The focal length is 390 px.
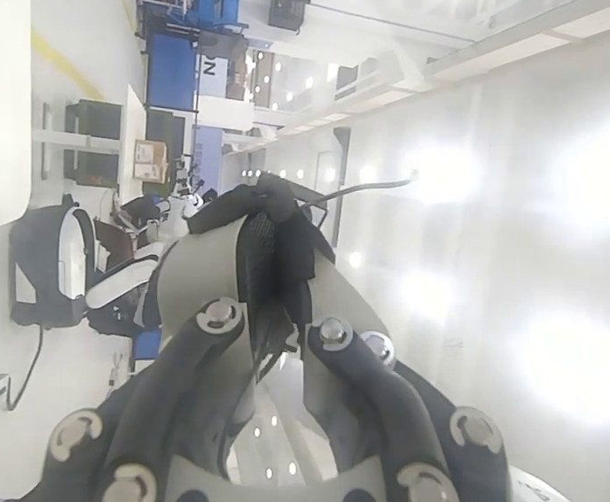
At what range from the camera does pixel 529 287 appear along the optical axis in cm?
463.8

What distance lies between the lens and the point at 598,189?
416.3 centimetres

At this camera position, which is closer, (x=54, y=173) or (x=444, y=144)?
(x=54, y=173)

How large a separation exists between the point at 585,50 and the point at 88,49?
15.923 feet

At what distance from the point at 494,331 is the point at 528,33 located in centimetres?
337.0

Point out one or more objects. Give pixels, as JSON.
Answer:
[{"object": "tie", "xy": [361, 187]}]

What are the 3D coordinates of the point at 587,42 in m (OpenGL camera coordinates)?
(2.929, 2.195, -4.168)

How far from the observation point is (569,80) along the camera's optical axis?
4.311 meters

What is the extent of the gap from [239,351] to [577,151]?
5190 millimetres

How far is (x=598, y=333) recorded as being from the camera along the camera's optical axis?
164.96 inches

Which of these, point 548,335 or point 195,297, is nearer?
point 195,297

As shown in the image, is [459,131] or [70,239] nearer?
[70,239]

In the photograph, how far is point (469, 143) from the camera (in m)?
5.122

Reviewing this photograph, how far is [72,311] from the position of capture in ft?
7.274

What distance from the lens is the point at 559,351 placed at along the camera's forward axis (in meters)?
4.431

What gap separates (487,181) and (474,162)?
0.971ft

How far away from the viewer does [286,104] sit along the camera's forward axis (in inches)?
273.56

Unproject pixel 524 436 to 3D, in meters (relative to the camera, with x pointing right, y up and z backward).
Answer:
(2.424, -2.051, -4.674)
